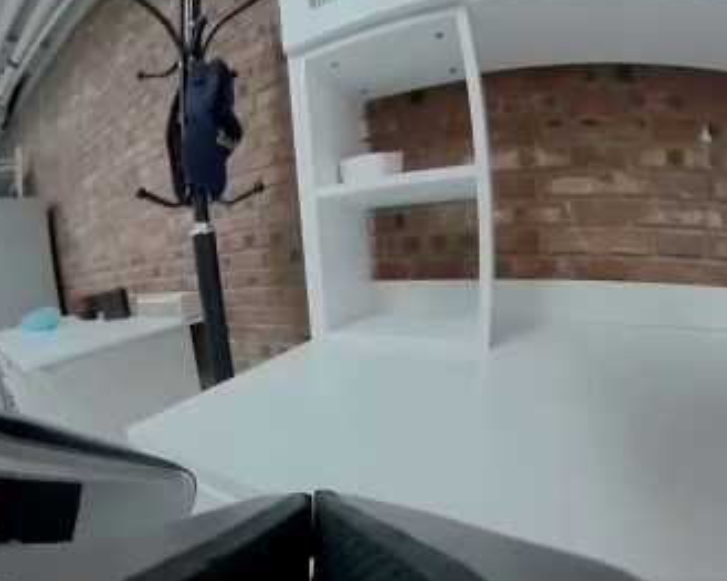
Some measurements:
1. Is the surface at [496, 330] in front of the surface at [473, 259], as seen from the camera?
Yes
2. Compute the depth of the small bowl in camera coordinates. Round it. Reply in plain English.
Estimated at 58cm.
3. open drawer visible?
No
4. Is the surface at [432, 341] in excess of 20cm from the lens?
Yes
